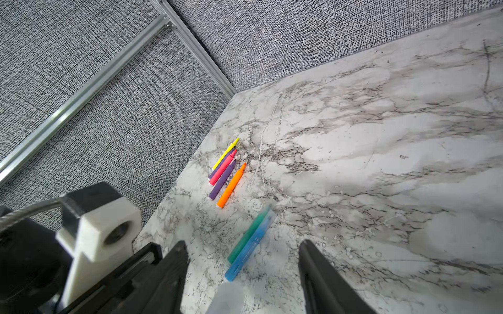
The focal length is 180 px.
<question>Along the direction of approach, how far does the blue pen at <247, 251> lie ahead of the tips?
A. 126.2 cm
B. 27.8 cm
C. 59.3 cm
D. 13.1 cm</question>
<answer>D. 13.1 cm</answer>
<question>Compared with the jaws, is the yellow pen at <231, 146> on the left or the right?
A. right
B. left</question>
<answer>B. left</answer>
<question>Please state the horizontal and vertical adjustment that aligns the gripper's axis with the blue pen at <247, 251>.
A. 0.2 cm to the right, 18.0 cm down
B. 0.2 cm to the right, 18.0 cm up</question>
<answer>A. 0.2 cm to the right, 18.0 cm down</answer>
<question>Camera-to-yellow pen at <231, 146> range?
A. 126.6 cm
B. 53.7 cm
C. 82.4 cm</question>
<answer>B. 53.7 cm</answer>
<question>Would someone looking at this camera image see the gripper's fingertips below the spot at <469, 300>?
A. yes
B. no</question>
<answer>B. no</answer>
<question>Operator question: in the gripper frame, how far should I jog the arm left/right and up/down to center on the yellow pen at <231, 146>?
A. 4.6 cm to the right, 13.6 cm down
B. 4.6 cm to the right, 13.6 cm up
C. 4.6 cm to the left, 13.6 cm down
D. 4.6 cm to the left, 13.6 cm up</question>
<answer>C. 4.6 cm to the left, 13.6 cm down</answer>
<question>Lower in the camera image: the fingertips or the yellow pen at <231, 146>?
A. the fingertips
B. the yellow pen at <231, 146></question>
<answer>A. the fingertips</answer>
